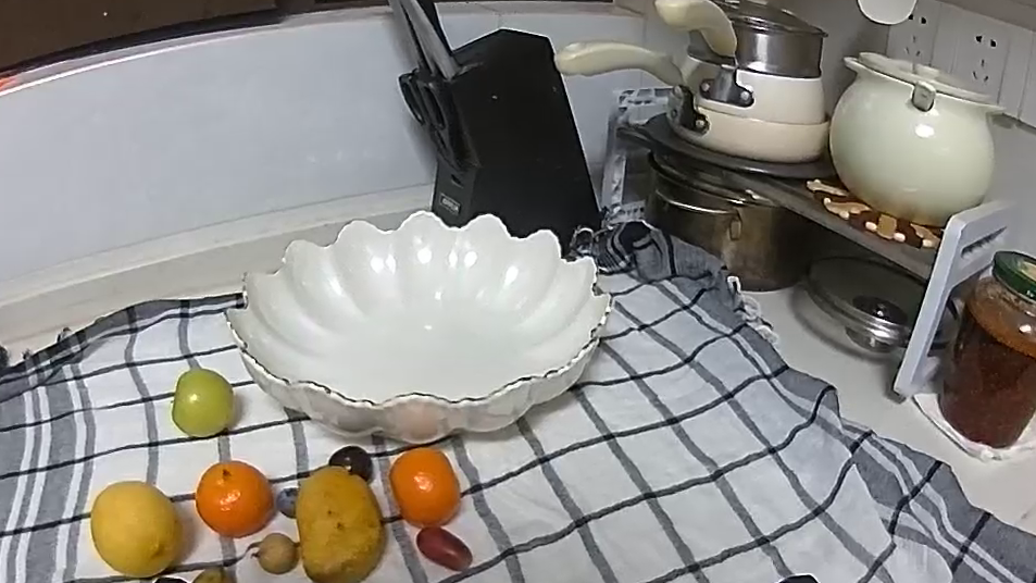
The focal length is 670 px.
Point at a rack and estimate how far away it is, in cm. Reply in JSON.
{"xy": [876, 231], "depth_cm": 47.2}
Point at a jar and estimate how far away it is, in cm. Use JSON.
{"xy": [1008, 351], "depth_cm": 39.8}
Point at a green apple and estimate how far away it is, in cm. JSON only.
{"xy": [200, 402], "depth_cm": 43.9}
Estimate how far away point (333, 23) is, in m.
0.57
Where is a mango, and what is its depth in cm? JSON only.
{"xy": [341, 525], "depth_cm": 35.6}
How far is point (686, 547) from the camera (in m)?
0.38
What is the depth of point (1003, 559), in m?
0.35
